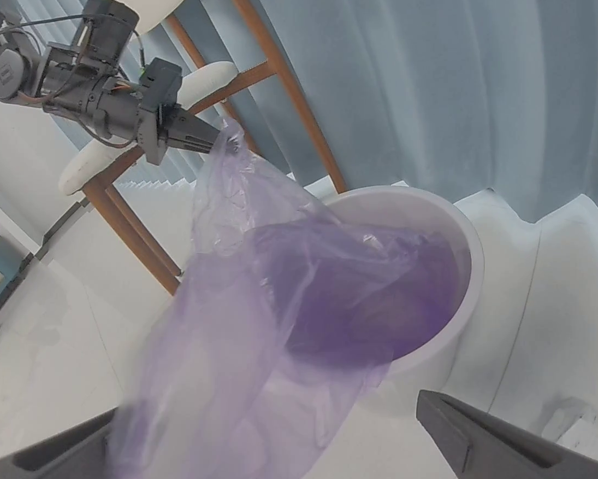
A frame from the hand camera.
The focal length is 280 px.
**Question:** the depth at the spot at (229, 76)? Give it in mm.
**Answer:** I'd say 433 mm.

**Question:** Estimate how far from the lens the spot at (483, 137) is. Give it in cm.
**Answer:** Depth: 42.7 cm.

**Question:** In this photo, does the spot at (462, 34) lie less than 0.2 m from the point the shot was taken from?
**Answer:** No

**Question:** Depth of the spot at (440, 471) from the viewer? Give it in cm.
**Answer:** Approximately 25.7 cm.

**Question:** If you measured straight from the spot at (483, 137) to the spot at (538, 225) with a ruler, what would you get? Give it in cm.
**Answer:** Approximately 18.9 cm.

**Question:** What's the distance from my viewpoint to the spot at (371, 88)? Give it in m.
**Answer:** Around 0.504 m.

